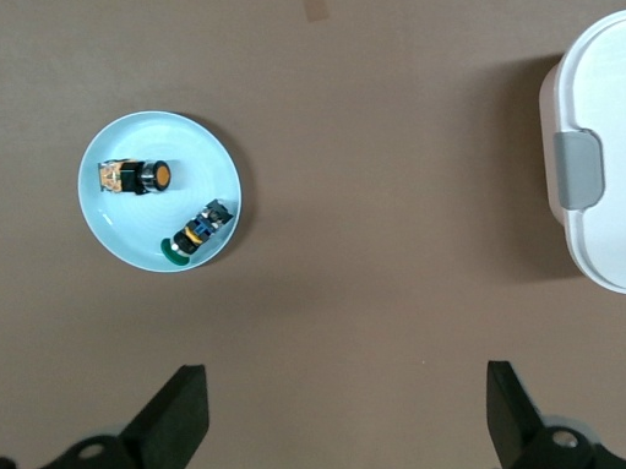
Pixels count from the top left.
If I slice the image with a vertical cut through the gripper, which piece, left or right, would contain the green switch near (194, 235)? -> left
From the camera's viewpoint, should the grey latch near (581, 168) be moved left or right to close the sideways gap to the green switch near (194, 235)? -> left
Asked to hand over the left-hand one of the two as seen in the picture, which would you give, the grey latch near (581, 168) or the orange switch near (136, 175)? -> the orange switch
